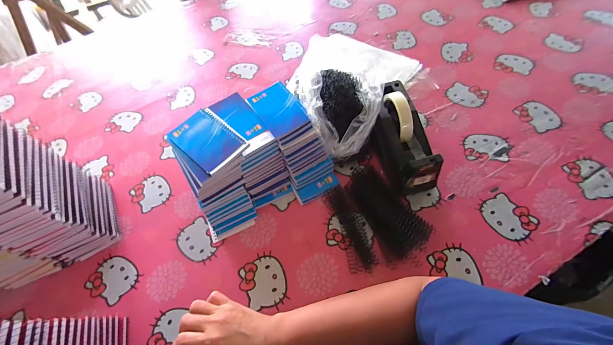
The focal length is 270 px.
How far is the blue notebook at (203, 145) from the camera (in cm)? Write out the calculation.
Edge pixels: (185, 121), (230, 159)
Physical size ≈ 10.2 cm
Size in pixels = √((230 − 185)² + (159 − 121)²) = 59 px
Distance from the camera = focal length × physical size / size in pixels = 270 × 10.2 / 59 = 46.7 cm
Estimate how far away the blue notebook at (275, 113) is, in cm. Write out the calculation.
Edge pixels: (274, 83), (308, 130)
Physical size ≈ 11.0 cm
Size in pixels = √((308 − 274)² + (130 − 83)²) = 58 px
Distance from the camera = focal length × physical size / size in pixels = 270 × 11.0 / 58 = 51.2 cm
